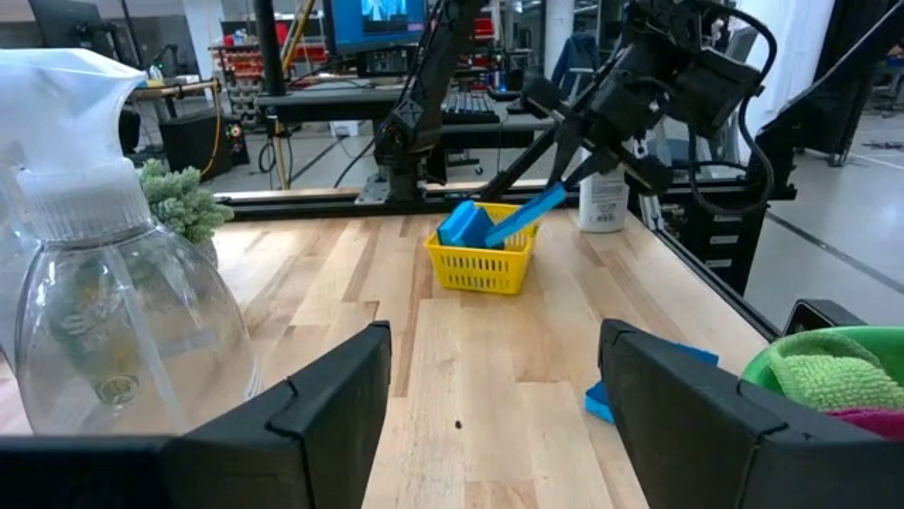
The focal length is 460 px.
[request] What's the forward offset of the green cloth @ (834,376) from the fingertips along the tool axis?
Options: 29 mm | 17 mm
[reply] 29 mm
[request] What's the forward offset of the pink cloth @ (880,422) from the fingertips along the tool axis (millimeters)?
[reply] 15 mm
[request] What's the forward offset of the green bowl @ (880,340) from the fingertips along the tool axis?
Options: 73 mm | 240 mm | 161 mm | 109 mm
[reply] 73 mm
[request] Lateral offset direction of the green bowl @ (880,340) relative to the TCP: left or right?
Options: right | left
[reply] right
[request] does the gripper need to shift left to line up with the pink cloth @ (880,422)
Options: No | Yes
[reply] No
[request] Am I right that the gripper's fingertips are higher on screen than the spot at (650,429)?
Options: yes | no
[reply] yes
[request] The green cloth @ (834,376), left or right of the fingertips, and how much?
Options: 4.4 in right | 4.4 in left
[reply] 4.4 in right
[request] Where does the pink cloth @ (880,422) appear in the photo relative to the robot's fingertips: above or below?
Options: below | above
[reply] below
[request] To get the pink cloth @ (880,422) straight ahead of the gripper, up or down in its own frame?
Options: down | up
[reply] down
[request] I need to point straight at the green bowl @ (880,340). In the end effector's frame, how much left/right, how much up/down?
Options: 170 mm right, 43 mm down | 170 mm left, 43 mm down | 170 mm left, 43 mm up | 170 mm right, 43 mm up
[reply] 170 mm right, 43 mm down
